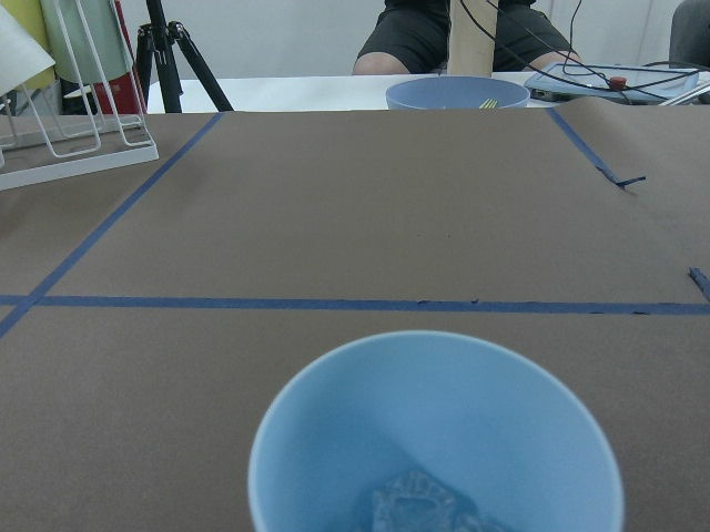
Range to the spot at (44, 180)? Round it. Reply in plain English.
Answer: That's 19 in.
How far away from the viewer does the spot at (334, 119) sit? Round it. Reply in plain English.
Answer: About 24 in from the camera.
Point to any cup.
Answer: (434, 433)
